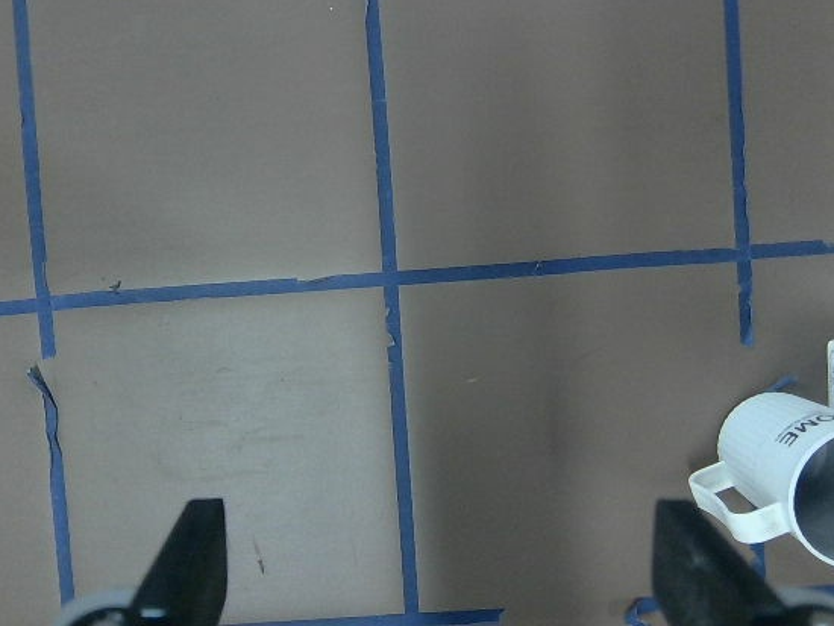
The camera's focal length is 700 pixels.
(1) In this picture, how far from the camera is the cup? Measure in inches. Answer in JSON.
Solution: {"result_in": 15.8}
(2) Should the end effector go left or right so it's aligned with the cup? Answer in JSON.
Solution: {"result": "right"}
